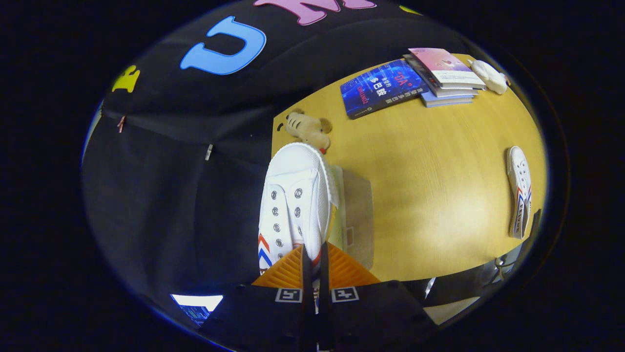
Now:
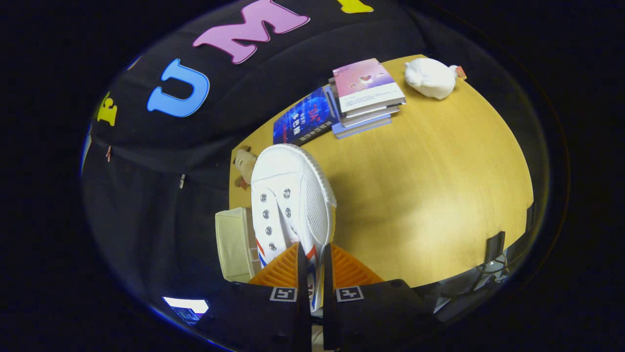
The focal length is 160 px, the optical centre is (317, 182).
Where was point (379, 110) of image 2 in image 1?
[467, 89]
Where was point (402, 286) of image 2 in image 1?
on the gripper
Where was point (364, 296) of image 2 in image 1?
on the gripper
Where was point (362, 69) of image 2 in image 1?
[438, 54]
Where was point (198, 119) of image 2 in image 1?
[242, 80]
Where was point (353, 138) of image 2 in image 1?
[441, 110]
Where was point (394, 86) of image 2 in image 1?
[474, 74]
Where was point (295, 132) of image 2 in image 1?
[379, 93]
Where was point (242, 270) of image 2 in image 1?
hidden
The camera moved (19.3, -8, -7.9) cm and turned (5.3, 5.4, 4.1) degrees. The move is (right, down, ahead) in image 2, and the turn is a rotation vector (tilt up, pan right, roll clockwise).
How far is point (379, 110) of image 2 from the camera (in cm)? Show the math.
Same point in image 1: (467, 89)
Lens distortion: too large to triangulate
Estimated depth ≈ 32.9 cm
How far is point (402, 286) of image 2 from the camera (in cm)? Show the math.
Same point in image 1: it moves with the camera, so can't triangulate
Estimated depth ≈ 5.9 cm
